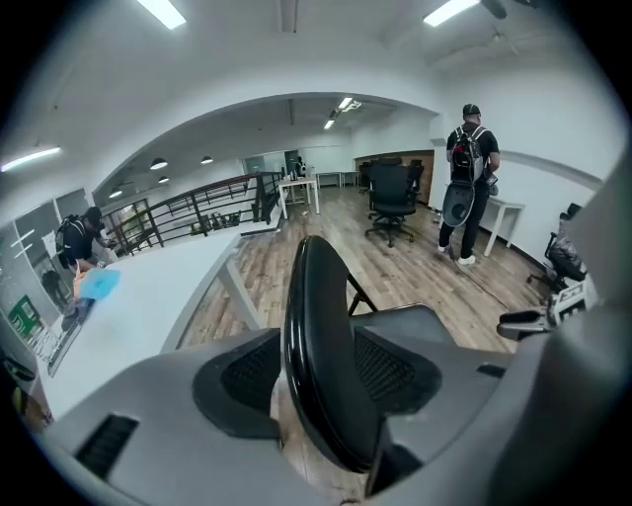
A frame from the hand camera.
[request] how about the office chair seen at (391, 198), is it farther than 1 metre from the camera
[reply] yes
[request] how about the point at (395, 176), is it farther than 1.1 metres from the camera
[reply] yes
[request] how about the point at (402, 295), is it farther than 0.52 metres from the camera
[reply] yes
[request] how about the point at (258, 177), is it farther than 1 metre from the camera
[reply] yes
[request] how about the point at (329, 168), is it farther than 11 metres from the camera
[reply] no
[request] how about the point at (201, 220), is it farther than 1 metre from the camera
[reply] yes
